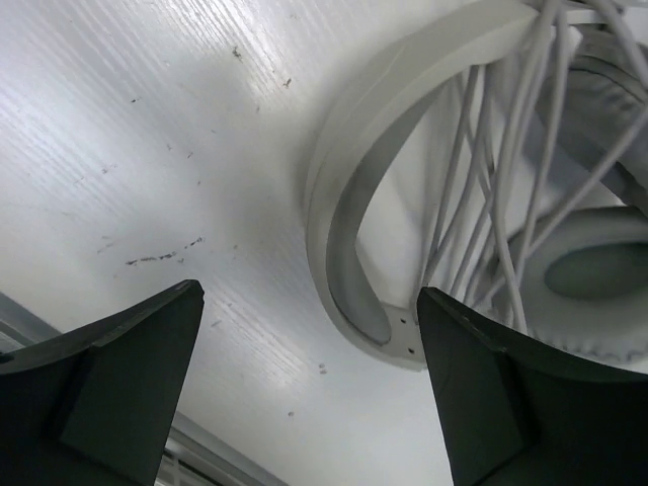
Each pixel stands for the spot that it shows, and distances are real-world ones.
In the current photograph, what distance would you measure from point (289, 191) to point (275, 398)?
13.9 centimetres

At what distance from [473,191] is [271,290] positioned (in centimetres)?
13.2

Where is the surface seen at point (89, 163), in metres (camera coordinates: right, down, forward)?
(-0.107, -0.038, 0.180)

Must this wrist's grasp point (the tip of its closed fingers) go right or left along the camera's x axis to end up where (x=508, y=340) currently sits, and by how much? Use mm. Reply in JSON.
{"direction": "right", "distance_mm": 48}

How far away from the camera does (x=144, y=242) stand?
0.655 feet

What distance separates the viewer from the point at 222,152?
192 millimetres

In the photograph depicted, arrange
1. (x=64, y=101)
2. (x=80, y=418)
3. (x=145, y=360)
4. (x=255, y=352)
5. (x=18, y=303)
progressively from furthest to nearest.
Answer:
(x=255, y=352) > (x=18, y=303) > (x=64, y=101) > (x=145, y=360) > (x=80, y=418)

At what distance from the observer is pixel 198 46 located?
17.3 cm

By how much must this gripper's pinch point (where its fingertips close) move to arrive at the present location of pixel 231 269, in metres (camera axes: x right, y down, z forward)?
(-0.044, -0.004, 0.068)

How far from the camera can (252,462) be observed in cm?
27.8

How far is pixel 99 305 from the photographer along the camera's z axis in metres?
0.21

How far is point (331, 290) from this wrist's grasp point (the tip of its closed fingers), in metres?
0.03

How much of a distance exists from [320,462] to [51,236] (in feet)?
0.77

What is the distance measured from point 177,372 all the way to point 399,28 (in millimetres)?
179

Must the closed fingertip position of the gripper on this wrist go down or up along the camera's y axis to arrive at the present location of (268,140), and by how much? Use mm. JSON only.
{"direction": "up", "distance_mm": 69}

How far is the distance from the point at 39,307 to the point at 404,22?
22.9 cm

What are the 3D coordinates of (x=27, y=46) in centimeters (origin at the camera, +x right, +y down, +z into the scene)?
(-11.9, -8.0, 15.8)

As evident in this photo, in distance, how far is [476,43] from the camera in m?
0.13

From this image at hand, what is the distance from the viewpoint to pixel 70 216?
186mm

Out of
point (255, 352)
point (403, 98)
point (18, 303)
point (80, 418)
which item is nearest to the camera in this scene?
point (80, 418)

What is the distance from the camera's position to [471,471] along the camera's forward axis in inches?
3.71

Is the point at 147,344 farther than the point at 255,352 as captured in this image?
No

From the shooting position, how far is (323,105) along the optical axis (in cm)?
19.6

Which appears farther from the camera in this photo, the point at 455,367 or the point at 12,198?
the point at 12,198

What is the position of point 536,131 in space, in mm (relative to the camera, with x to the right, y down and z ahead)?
(123, -67, 229)

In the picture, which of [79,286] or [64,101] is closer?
[64,101]

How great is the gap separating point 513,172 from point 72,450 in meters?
0.24
